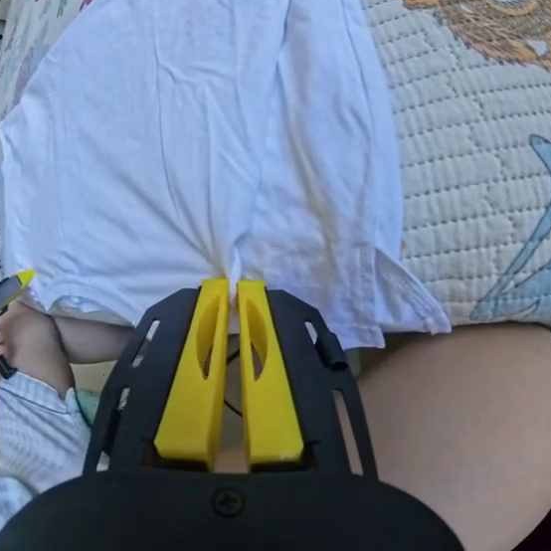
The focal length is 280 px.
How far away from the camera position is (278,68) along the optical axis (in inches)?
5.49

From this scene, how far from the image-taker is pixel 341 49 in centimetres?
12.2

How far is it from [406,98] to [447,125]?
0.024m

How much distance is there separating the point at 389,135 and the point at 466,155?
3.9 cm

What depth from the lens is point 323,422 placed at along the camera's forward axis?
2.56 inches

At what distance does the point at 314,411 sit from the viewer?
0.222 feet

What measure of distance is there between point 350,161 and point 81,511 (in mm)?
161

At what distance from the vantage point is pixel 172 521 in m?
0.037

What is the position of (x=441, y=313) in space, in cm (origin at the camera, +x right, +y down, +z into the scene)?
(9.1, 2.0, 13.9)

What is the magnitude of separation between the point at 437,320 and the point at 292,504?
132 mm

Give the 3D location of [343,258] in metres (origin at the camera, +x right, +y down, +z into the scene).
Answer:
(0.035, -0.009, 0.142)

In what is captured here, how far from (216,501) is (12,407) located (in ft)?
1.760

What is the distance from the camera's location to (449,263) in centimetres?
12.8

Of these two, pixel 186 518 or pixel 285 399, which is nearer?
pixel 186 518

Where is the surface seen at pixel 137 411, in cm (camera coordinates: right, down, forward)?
(-3.4, 3.5, 6.0)

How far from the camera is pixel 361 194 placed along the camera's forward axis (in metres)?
0.132

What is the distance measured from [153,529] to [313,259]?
135mm

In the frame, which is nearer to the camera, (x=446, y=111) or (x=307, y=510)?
(x=307, y=510)

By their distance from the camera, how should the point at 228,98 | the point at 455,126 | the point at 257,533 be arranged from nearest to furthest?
1. the point at 257,533
2. the point at 455,126
3. the point at 228,98

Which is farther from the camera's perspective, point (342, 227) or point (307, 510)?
point (342, 227)

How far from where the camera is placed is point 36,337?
1.384 ft

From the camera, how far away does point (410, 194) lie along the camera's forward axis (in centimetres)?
12.8

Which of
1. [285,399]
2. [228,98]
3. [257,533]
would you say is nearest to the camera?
[257,533]
